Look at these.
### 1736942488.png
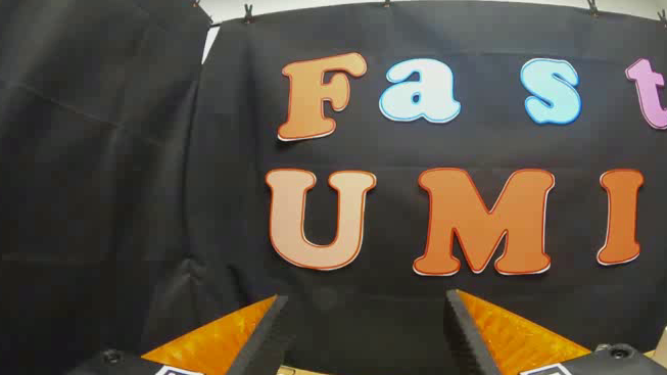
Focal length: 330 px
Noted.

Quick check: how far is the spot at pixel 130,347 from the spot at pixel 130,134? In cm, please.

62

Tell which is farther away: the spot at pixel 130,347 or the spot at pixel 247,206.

spot at pixel 247,206

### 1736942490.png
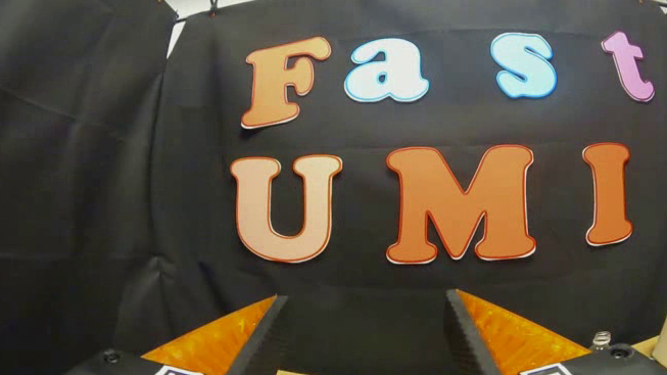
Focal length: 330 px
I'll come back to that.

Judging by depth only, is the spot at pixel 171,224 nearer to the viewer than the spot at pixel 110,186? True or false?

false

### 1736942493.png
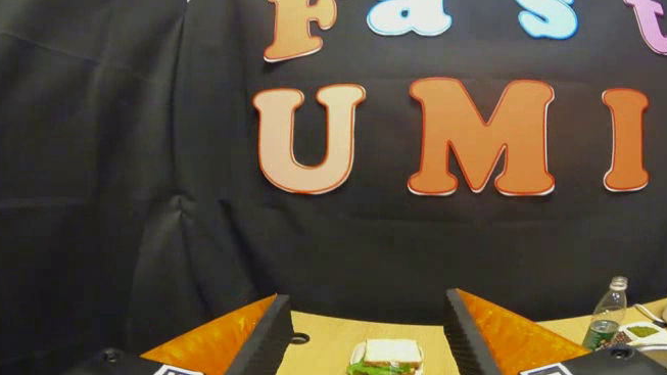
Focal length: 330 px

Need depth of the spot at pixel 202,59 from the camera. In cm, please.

95

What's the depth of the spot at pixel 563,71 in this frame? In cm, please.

60

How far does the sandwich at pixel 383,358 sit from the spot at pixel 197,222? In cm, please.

67

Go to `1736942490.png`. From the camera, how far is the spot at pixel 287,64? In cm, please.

92

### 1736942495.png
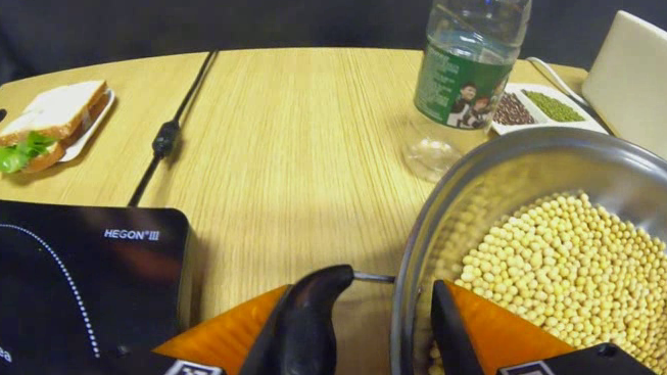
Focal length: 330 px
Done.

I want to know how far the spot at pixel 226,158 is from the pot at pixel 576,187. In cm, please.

27

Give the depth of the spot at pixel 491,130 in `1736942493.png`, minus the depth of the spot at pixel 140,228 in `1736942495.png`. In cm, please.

50

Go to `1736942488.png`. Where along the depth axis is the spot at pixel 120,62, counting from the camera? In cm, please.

67

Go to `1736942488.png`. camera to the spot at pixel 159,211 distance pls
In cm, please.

85

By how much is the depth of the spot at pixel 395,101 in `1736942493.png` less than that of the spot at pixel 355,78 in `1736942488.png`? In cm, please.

19

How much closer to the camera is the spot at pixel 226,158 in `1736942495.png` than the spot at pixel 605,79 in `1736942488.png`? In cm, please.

41

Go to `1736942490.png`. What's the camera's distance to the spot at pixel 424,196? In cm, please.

72

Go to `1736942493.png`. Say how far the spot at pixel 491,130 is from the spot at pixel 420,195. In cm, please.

24

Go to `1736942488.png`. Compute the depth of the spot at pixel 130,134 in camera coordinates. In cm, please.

74

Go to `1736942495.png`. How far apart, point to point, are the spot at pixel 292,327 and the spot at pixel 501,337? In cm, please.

7

